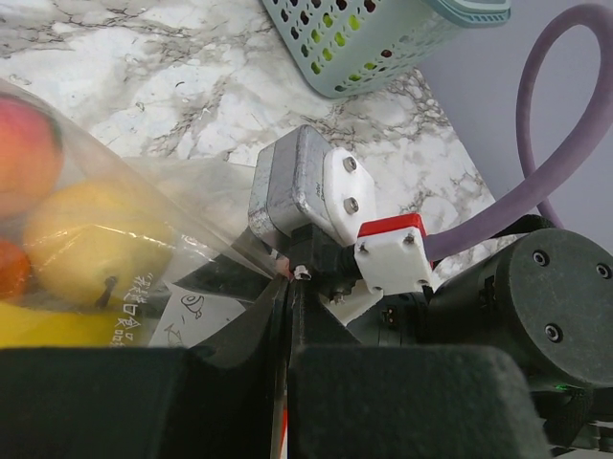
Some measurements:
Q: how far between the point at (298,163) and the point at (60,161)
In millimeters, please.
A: 221
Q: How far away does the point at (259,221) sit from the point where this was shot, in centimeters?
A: 12.4
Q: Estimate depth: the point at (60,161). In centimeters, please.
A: 26.0
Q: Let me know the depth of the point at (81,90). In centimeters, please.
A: 28.3
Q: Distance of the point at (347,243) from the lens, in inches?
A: 4.9
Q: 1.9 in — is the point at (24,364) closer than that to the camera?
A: yes
